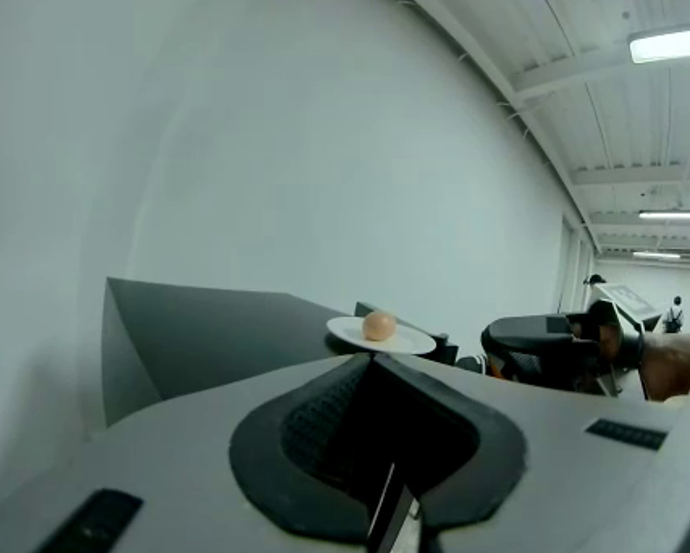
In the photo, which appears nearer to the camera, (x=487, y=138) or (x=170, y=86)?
(x=170, y=86)

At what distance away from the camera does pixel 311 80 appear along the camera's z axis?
2.567 feet

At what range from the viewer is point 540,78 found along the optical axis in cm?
104.7

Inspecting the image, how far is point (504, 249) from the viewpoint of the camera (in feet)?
5.19

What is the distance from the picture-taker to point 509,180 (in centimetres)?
152.0

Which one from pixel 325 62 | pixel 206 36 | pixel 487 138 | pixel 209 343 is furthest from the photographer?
pixel 487 138

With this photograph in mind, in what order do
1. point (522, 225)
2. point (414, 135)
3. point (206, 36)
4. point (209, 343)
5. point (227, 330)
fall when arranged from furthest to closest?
point (522, 225), point (414, 135), point (206, 36), point (227, 330), point (209, 343)

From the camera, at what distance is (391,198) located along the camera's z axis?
1.06 meters

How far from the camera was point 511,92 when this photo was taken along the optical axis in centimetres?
122.9

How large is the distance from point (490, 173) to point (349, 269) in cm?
123.0

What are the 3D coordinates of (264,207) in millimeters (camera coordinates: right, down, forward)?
(-286, -234, 814)

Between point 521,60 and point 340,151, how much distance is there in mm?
1644

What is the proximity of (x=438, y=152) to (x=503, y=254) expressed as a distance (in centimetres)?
95.5

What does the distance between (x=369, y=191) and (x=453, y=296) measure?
0.82 m

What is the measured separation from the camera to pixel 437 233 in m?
1.23

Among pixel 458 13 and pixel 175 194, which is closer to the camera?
pixel 175 194

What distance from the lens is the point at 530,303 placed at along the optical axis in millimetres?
1960

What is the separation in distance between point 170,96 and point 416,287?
1292 millimetres

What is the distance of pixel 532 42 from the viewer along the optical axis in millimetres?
879

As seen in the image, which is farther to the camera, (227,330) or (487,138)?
(487,138)

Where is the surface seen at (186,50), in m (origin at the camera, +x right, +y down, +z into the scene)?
(-0.570, -0.732, 0.543)

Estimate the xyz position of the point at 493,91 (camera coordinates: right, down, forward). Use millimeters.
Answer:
(1127, -1383, 1318)

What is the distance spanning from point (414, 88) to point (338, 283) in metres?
1.08
